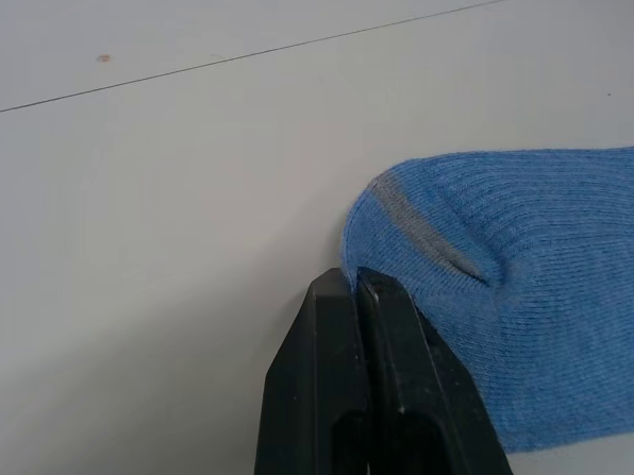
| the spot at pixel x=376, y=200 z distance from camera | 110 millimetres. |
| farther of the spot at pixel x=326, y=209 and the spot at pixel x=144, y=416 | The spot at pixel x=326, y=209. |
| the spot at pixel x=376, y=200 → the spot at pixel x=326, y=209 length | 16 millimetres. |
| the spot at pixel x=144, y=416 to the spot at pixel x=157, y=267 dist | 35 millimetres. |
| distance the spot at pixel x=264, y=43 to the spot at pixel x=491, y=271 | 123 millimetres. |
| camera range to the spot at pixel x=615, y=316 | 101 millimetres. |
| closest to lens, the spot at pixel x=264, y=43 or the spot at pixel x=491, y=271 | The spot at pixel x=491, y=271. |
